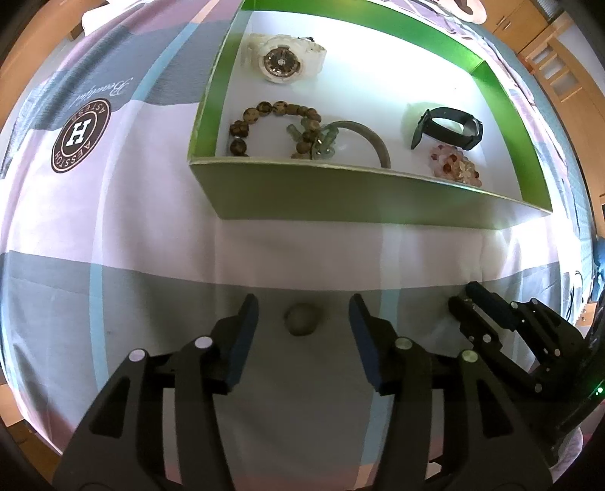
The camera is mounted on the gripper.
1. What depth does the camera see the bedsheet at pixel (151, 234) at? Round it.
Approximately 0.12 m.
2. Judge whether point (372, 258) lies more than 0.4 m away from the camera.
No.
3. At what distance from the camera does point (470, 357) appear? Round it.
Approximately 0.06 m.
